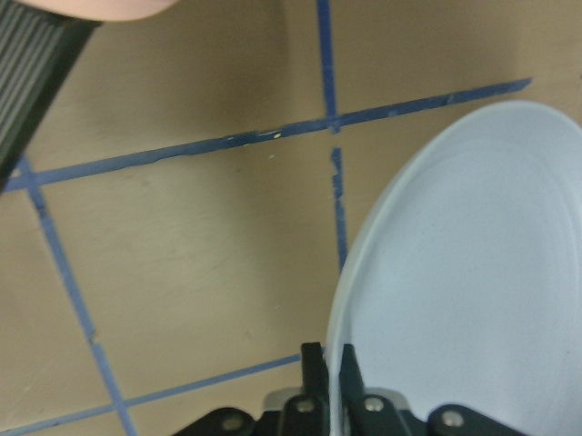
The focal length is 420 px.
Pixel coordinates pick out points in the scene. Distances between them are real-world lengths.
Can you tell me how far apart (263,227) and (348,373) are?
251 mm

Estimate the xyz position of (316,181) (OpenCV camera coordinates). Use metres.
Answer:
(0.020, -0.034, 0.370)

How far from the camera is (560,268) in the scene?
214 mm

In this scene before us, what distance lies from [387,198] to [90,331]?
32.6cm

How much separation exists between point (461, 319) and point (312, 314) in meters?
0.238

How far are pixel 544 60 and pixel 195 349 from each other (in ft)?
1.367

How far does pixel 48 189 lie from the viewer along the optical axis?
32.4cm

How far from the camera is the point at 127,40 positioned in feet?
0.970

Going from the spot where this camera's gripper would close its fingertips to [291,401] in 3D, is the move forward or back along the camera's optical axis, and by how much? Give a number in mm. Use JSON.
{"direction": "back", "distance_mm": 44}

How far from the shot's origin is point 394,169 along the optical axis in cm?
38.2

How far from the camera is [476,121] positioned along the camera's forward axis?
169 mm

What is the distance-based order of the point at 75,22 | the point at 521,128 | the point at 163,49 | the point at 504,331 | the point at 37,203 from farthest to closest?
1. the point at 37,203
2. the point at 163,49
3. the point at 75,22
4. the point at 504,331
5. the point at 521,128

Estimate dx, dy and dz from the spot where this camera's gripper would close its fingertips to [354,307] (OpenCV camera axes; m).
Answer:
(0.012, -0.022, 0.010)

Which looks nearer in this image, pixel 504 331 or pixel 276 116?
pixel 504 331

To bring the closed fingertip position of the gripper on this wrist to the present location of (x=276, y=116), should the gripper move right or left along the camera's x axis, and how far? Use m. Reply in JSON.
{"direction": "left", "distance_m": 0.026}

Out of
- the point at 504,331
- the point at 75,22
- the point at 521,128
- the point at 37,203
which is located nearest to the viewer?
the point at 521,128

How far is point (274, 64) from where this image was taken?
0.323 metres

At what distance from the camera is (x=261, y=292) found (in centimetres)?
40.5

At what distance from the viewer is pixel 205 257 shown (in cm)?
37.7

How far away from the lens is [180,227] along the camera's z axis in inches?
14.20

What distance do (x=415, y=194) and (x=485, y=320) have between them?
84mm

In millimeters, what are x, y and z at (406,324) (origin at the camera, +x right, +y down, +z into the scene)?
(51, 47, 190)

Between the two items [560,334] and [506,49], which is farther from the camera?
[506,49]

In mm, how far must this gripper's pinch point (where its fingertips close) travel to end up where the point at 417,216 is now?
75

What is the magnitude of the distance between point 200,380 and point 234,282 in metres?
0.119

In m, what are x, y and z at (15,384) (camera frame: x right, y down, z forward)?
(-0.257, 0.153, 0.388)

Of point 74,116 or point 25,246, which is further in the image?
point 25,246
